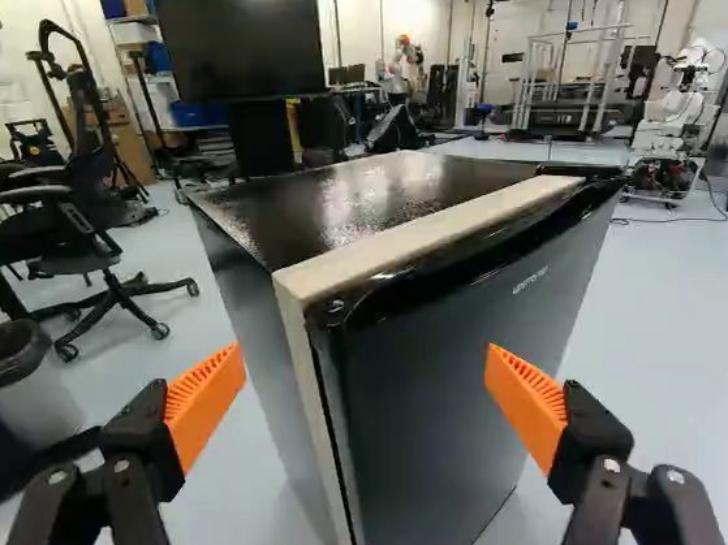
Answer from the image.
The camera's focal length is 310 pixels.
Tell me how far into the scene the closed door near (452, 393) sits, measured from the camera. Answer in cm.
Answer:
31.0 centimeters.
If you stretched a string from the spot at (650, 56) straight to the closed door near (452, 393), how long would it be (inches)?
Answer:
327.5 inches.
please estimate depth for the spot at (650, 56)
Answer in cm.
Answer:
549.6 centimeters.
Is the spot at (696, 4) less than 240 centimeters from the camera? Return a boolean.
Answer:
False
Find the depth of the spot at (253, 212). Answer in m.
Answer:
0.371 meters.
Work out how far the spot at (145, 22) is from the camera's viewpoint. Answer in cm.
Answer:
292.3 centimeters.
